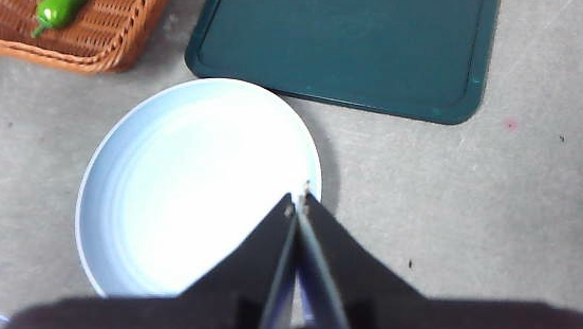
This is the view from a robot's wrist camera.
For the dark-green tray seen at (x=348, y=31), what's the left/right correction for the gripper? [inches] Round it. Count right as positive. 2
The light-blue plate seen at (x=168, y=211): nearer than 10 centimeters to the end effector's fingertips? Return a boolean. false
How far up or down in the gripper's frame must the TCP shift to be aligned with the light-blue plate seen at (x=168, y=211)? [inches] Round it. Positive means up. -6
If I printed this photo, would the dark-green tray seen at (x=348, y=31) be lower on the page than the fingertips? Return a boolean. false
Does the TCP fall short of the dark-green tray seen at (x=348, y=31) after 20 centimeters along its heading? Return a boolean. true
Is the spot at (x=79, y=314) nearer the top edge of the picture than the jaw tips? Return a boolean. false
